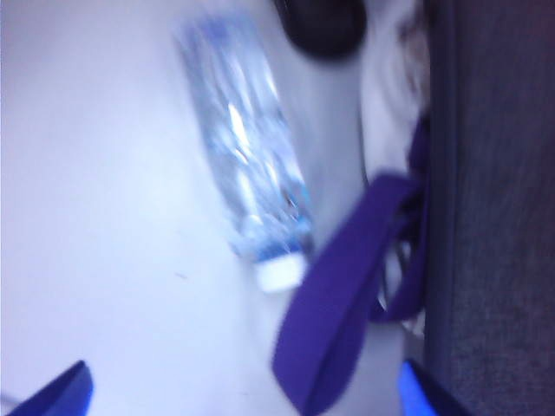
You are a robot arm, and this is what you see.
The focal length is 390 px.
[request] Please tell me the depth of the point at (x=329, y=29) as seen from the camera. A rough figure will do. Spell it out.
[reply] twenty-nine centimetres
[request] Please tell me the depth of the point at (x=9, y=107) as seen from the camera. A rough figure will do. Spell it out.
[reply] twenty-eight centimetres
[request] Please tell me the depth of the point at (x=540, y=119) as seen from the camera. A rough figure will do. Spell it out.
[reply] twenty-one centimetres
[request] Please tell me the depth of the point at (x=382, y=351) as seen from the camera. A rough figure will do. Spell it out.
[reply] twenty-seven centimetres
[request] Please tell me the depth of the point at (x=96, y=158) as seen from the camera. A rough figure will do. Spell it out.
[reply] twenty-eight centimetres
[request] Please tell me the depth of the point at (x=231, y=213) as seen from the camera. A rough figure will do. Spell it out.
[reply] twenty-eight centimetres
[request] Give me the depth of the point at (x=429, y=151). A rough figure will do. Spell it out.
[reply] twenty-two centimetres
